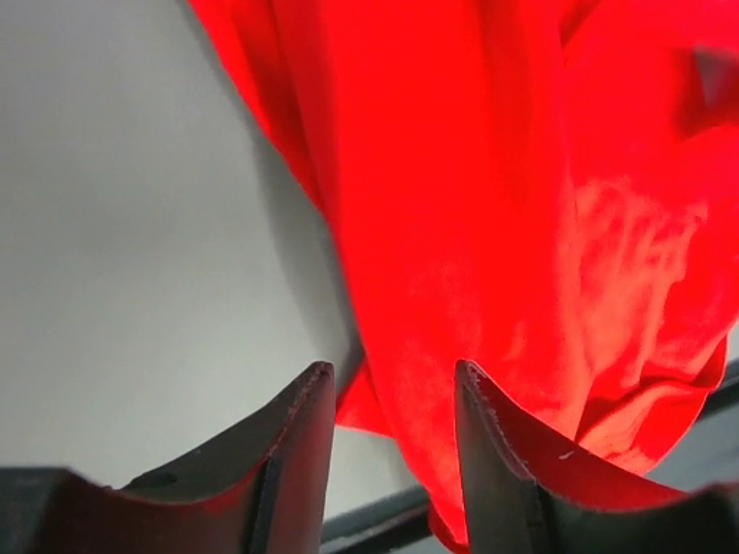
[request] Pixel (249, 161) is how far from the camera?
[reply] 183 millimeters
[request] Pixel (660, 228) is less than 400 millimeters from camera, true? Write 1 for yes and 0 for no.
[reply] 1
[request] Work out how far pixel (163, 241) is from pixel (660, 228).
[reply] 208 millimeters
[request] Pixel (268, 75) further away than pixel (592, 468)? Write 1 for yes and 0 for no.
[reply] 1
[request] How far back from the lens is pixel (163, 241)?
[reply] 183 millimeters
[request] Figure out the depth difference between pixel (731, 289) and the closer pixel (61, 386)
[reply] 79 millimeters
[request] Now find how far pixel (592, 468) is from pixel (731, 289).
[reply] 242 millimeters
